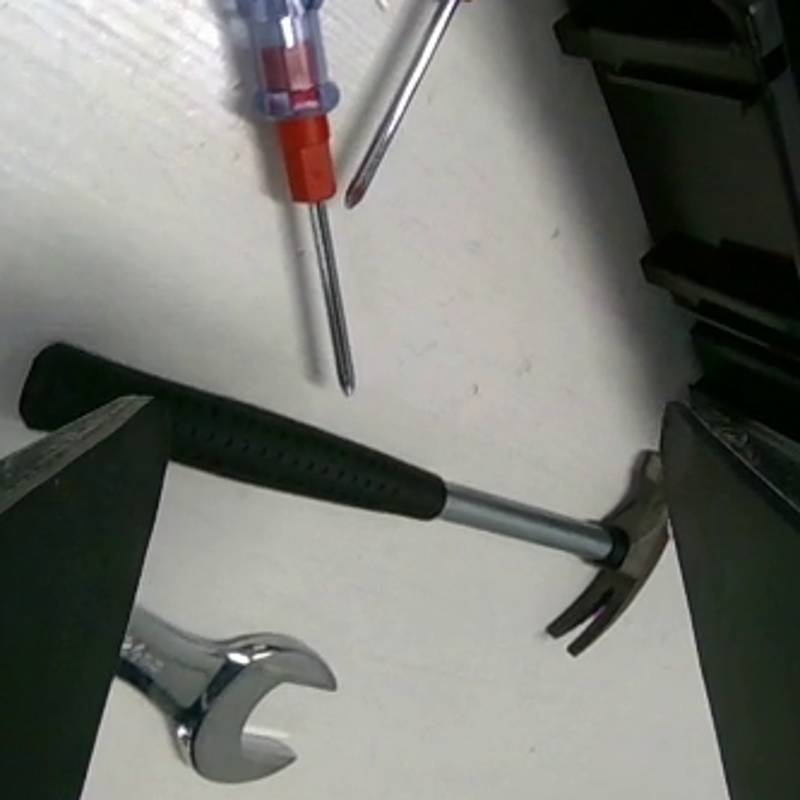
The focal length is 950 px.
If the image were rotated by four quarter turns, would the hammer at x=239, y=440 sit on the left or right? Left
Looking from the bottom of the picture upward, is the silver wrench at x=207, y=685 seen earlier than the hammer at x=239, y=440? Yes
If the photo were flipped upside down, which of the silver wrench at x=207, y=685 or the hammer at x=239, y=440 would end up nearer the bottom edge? The hammer
